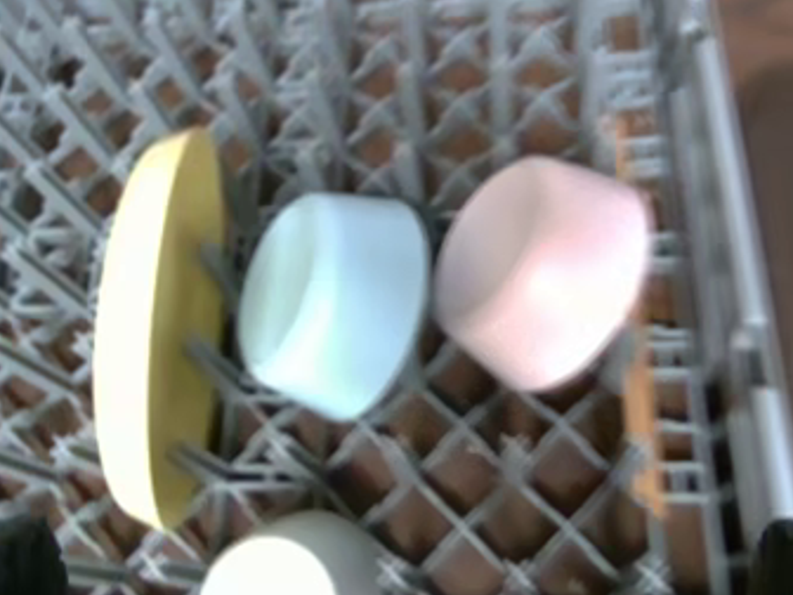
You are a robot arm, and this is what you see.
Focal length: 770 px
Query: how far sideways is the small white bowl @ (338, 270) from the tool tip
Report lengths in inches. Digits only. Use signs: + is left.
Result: 1.0
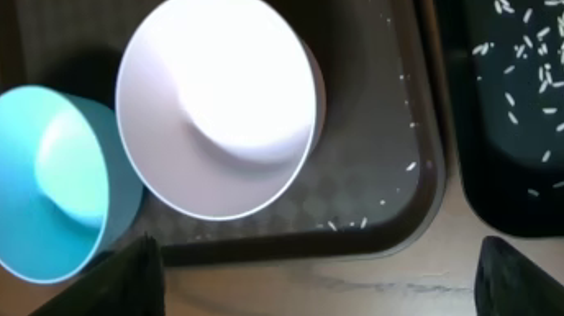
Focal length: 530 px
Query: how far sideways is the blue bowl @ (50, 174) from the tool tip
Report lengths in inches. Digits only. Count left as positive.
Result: 7.3
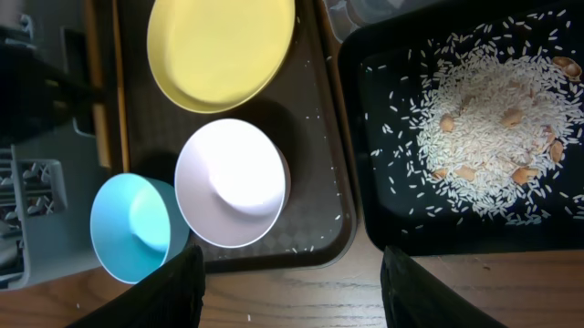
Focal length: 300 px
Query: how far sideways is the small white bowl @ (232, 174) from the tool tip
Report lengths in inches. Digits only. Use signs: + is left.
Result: 2.5
